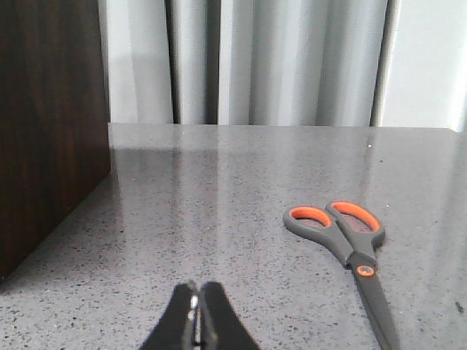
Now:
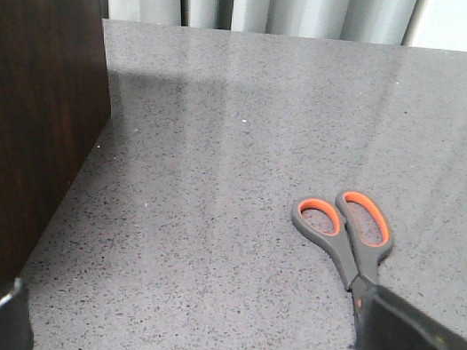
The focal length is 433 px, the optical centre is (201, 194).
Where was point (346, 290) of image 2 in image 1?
[345, 266]
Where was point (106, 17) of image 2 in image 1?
[109, 121]
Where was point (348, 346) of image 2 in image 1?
[353, 306]
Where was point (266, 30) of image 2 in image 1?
[249, 123]
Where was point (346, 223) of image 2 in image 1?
[337, 220]
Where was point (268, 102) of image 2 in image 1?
[254, 160]
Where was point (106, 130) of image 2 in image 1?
[106, 180]
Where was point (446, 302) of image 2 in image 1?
[447, 272]
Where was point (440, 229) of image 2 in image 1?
[430, 227]
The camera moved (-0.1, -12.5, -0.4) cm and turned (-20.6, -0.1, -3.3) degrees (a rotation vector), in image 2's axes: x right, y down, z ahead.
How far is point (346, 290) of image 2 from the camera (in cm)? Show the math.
In image 1: (345, 266)
Lens distortion: small
With the camera's turn undone = (345, 266) rotated by (20.6, 0.1, 3.3) degrees = (346, 117)
Shift in y = 117 - 290 = -173 px
Pixels from centre = 117 - 194 = -77 px
Depth = (focal length * move down - pixels from centre * move ahead) / shift = (433 * (-12.5) - (-77) * (-0.4)) / (-173) = (-5412.5 - 30.8) / (-173) = -5443.3 / (-173) = 31.5 cm
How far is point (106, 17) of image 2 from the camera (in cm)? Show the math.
In image 1: (109, 121)
Lens distortion: small
With the camera's turn undone = (109, 121) rotated by (20.6, 0.1, 3.3) degrees = (107, -64)
Shift in y = -64 - 17 = -81 px
Pixels from centre = -64 - 194 = -258 px
Depth = (focal length * move down - pixels from centre * move ahead) / shift = (433 * (-12.5) - (-258) * (-0.4)) / (-81) = (-5412.5 - 103.2) / (-81) = -5515.7 / (-81) = 68.1 cm
